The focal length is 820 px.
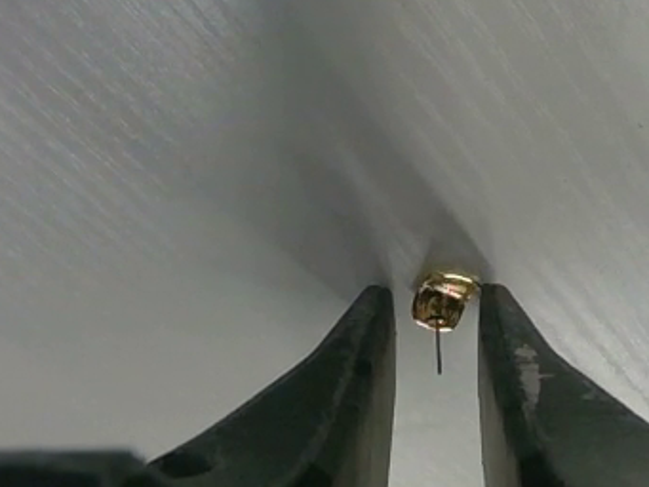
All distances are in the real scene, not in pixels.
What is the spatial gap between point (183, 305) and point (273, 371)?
22 mm

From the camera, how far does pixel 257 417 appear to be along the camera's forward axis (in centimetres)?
9.0

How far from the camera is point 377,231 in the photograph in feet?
0.467

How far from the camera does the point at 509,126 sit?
0.130 m

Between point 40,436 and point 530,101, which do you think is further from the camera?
point 40,436

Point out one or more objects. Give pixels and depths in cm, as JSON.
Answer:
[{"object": "tiny stud earring", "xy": [446, 301], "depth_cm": 14.8}]

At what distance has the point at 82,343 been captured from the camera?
16.0 centimetres

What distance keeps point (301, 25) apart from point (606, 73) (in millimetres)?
48

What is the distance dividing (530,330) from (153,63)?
0.224 feet

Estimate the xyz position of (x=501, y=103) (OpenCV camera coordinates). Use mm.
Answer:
(28, -22, 127)

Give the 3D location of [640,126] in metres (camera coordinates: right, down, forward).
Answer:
(0.052, -0.019, 0.129)

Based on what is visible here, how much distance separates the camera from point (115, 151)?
5.34 inches

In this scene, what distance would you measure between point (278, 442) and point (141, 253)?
7.2 centimetres

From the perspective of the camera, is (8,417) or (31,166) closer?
(31,166)

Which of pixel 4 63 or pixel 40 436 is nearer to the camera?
pixel 4 63

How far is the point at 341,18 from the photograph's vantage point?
0.397 feet

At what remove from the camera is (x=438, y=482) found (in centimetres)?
18.0

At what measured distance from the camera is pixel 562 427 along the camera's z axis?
0.269 feet
